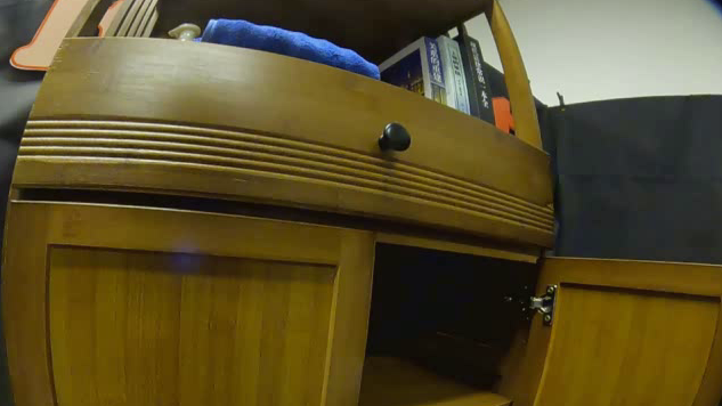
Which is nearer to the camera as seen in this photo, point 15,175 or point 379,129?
point 15,175

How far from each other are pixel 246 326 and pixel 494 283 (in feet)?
1.210

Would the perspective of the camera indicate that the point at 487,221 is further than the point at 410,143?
Yes

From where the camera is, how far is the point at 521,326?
41.5cm

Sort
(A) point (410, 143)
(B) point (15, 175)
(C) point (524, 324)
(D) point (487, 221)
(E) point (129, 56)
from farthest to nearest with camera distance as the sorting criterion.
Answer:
(C) point (524, 324) → (D) point (487, 221) → (A) point (410, 143) → (E) point (129, 56) → (B) point (15, 175)

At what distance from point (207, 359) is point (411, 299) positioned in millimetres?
469

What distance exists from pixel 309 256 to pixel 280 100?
12.9cm

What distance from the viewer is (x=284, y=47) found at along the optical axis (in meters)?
0.296

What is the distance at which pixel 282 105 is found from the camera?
0.252m

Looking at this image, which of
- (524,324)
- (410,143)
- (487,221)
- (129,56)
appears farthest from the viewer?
(524,324)

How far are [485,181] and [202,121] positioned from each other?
0.258 meters

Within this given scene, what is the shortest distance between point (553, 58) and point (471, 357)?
4.884 feet

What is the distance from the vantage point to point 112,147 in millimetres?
188

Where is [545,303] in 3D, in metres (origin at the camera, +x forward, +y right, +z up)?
(0.391, 0.231, -0.122)

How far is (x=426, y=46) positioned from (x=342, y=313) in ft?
1.688

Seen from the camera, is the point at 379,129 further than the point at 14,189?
Yes

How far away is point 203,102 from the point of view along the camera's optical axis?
0.223m

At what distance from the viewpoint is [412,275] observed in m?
0.627

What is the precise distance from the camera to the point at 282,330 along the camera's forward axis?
236 mm

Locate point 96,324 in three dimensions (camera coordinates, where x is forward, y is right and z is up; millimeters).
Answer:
(170, -163, -78)

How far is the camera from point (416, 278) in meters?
0.621

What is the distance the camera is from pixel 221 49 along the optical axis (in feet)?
0.790

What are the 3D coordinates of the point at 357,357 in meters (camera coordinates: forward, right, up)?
(0.263, 0.001, -0.136)
